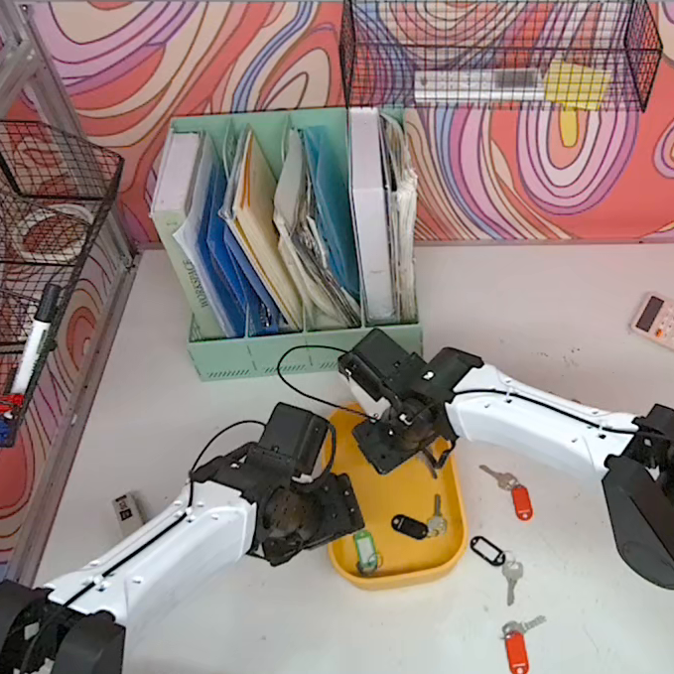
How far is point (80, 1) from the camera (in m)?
0.943
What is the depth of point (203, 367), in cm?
104.2
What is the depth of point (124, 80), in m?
1.029
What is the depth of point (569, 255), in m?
1.255
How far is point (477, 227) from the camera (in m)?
1.252
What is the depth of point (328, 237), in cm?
100.1
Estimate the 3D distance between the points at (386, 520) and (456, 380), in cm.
30.5
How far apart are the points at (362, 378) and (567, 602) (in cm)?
36.9
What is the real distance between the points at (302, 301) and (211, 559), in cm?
51.5
